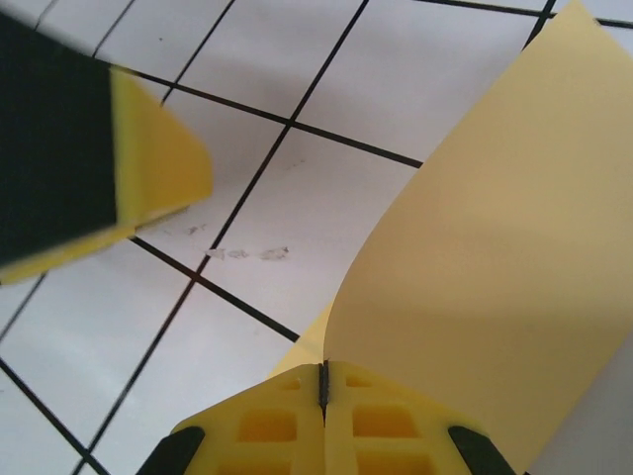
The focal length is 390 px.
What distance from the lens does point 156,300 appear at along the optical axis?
0.683 ft

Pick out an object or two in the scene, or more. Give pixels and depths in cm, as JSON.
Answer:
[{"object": "paper", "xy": [495, 257], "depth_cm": 16.4}]

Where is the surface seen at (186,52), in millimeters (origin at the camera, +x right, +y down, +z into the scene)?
(-91, -132, 271)

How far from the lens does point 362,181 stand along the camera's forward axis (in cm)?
19.5

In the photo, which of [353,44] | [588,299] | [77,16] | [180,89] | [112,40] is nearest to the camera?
[588,299]

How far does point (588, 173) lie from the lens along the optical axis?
0.540ft

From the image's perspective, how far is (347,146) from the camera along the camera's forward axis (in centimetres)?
20.5

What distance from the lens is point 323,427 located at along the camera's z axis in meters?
0.06

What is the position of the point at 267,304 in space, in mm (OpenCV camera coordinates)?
(-23, 30, 188)

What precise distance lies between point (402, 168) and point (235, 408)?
149 millimetres

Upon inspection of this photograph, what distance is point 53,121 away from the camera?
0.08 m

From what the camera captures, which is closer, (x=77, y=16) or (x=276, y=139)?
(x=276, y=139)

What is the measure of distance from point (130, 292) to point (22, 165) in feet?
0.51

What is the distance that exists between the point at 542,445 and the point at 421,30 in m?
0.21

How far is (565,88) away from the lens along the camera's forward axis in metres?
0.18

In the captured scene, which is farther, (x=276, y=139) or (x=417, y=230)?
(x=276, y=139)

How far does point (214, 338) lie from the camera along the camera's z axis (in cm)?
19.0

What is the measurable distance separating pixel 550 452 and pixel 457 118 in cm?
14.6
